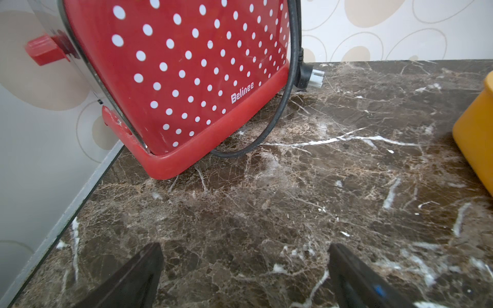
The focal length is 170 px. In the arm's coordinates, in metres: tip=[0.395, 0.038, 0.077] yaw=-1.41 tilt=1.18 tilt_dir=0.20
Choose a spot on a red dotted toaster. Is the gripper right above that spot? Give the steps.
Red dotted toaster: at (187, 80)
Going straight down, the gripper lands at: (251, 273)
Error right in the image ≈ -0.048 m
Error up in the image ≈ 0.127 m
Image right, in the arm's axes = (cos(yaw), sin(yaw)) = (cos(-1.41), sin(-1.41)) = (0.160, -0.987)
Image up, in the arm's axes = (-sin(yaw), cos(yaw)) = (0.987, 0.160)
Move = error right · image right + error up · image up = -0.048 · (0.160, -0.987) + 0.127 · (0.987, 0.160) = (0.118, 0.068) m
Goal = tip + move = (0.395, 0.038) + (0.118, 0.068) = (0.513, 0.106) m
Distance to move = √(0.118² + 0.068²) = 0.136 m
Lined up (within 0.02 m)? 0.136 ≥ 0.02, so no
